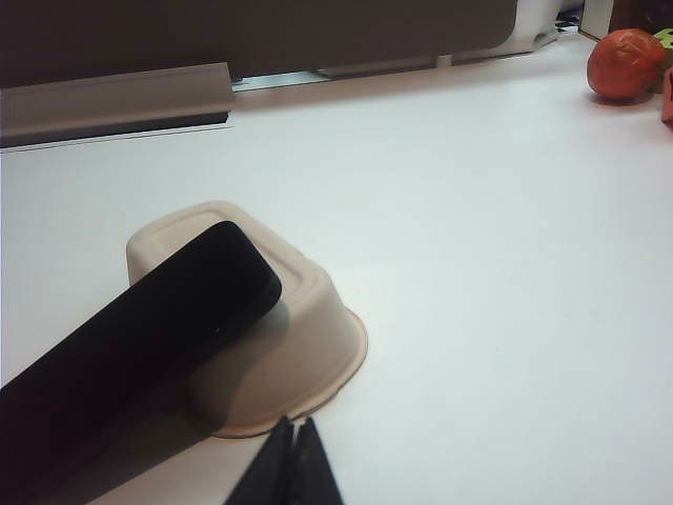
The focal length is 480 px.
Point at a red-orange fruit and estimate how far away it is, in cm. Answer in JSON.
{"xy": [627, 64], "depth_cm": 51.9}
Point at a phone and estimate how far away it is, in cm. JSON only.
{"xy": [138, 337], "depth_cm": 23.1}
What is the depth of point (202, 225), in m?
0.32
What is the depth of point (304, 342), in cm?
24.9
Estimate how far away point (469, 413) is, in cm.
24.2
